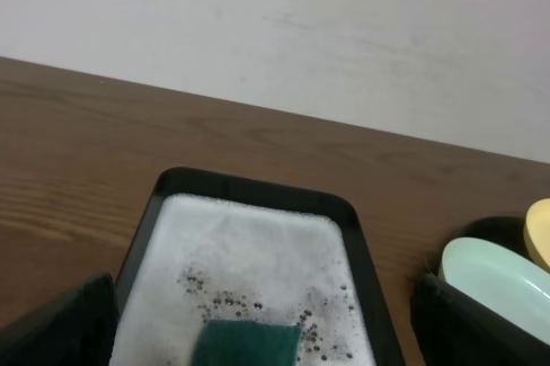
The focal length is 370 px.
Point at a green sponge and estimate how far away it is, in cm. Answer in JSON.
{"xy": [236, 342], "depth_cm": 22.6}
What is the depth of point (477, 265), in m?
0.354
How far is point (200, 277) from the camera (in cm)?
27.7
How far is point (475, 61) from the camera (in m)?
0.587
